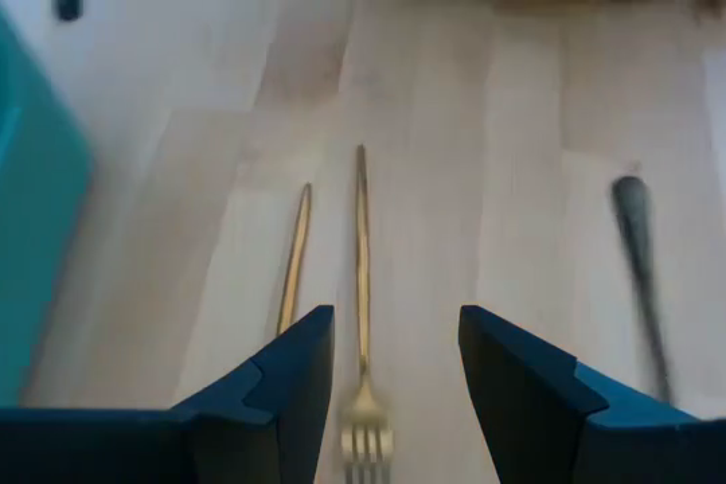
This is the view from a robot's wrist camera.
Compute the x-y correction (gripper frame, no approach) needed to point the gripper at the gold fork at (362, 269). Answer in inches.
The gripper should go 0.3 in to the left and 1.3 in down.

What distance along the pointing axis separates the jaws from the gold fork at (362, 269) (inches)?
4.4 in along the approach axis.

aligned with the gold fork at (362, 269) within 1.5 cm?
no

